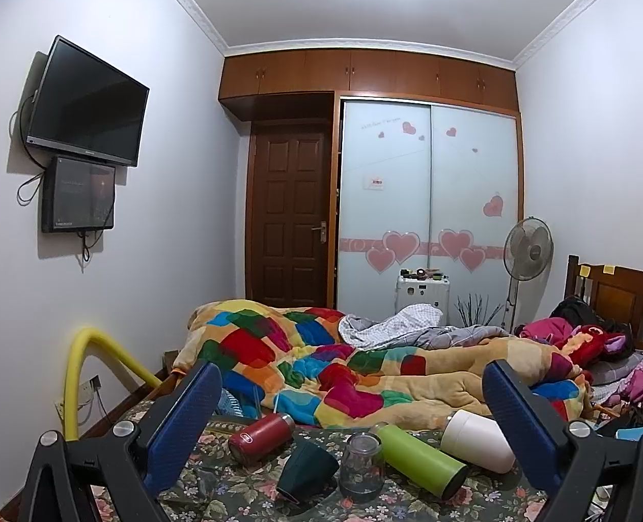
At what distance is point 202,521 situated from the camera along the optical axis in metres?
0.30

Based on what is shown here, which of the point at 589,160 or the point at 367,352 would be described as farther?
the point at 589,160

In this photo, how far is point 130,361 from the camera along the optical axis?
1.30 metres

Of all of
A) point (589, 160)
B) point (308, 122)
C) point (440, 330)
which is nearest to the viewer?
point (440, 330)

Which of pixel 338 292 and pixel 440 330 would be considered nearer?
pixel 440 330

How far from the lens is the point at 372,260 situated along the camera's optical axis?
92.25 inches

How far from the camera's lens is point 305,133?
9.504 feet

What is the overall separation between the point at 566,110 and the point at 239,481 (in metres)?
2.35

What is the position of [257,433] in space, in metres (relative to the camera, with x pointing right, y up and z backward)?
(-0.113, -0.285, -0.459)

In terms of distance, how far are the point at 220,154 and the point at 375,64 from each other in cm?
151.5

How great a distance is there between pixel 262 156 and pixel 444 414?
2839 mm

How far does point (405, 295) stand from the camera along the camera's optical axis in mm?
1995

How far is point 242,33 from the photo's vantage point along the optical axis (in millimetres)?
2002

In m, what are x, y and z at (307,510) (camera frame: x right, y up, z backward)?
(-0.030, -0.355, -0.345)

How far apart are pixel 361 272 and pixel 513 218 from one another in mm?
1316

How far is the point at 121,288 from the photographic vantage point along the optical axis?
138.2 cm

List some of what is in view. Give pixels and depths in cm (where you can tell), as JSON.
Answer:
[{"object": "red flask", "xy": [261, 438], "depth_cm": 45.6}, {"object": "white cup", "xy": [477, 439], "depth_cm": 38.6}, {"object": "yellow pipe", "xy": [72, 382]}, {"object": "clear glass", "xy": [362, 465]}, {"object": "colourful patchwork quilt", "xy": [331, 368], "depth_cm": 90.6}, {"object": "dark green cup", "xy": [307, 470], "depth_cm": 37.1}]

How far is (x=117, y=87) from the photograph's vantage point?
1.06m
